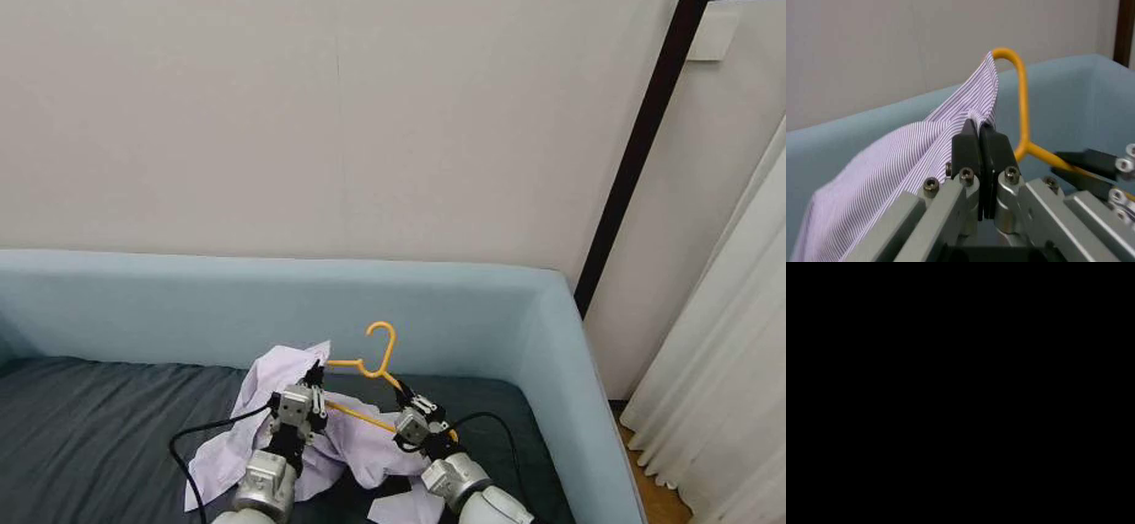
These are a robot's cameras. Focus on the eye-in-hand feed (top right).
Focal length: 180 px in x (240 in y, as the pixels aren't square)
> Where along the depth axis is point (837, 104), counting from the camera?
615 millimetres
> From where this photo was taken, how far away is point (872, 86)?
622 millimetres
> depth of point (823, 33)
555 millimetres
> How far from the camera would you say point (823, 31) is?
554 millimetres
